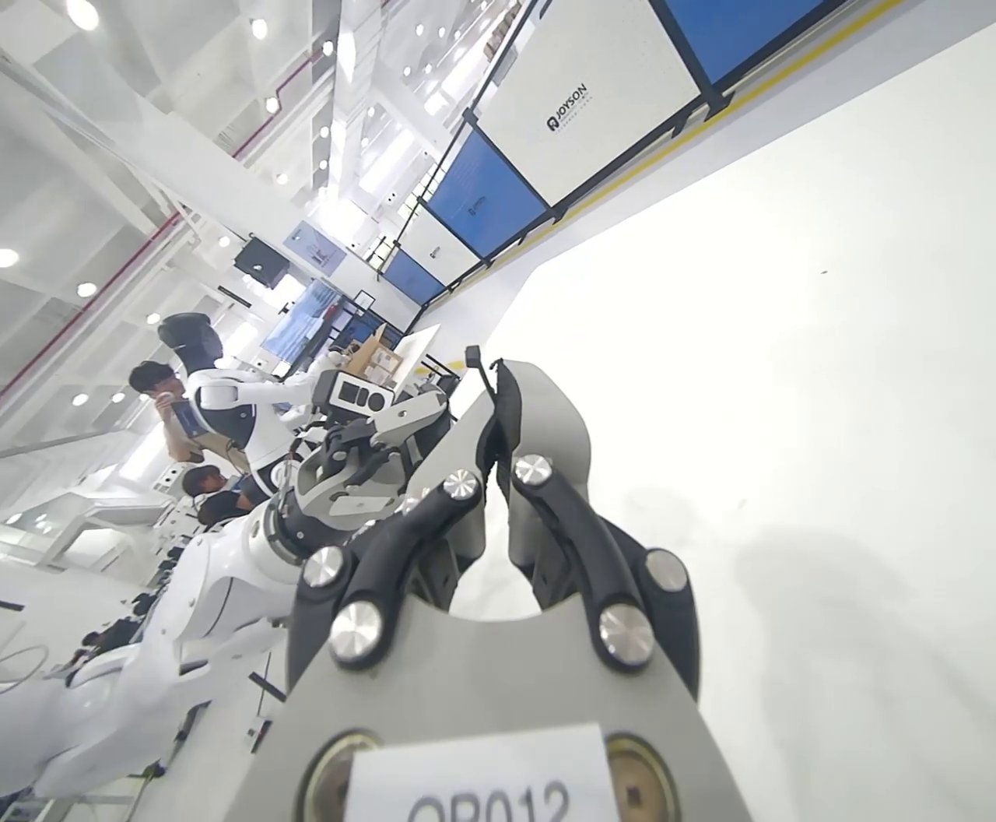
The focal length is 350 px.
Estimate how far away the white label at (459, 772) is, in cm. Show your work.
Physical size ≈ 3.3 cm
Edges: (352, 772), (608, 772)
Apparent size = 608 - 352 = 256 px
Depth = focal length * physical size / apparent size = 350 * 3.3 / 256 = 4.5 cm
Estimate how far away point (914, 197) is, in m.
0.229
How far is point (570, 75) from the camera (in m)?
2.108
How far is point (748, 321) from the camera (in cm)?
27.5
